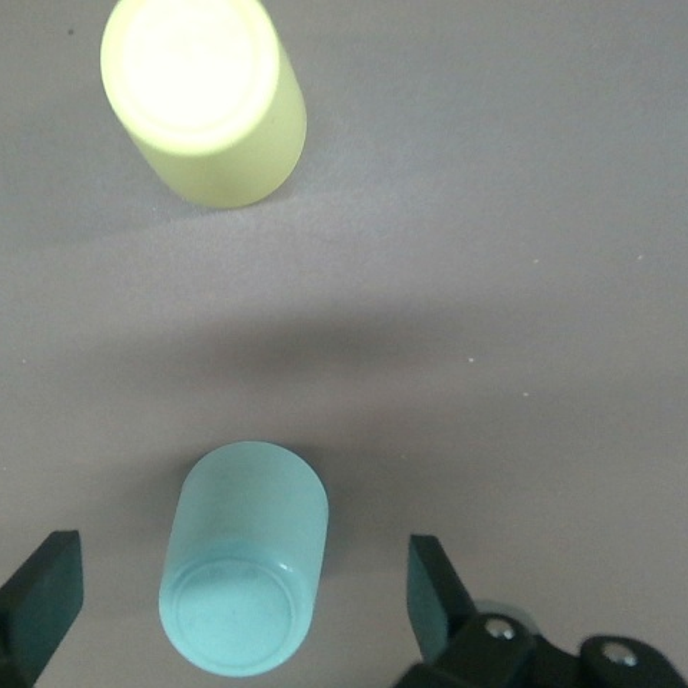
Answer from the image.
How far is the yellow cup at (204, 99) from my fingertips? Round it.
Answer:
~14 cm
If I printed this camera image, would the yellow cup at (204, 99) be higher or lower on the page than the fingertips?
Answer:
higher
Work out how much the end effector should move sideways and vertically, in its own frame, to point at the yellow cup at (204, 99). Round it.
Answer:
1 cm to the left, then 13 cm up
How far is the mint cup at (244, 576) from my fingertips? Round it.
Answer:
~3 cm
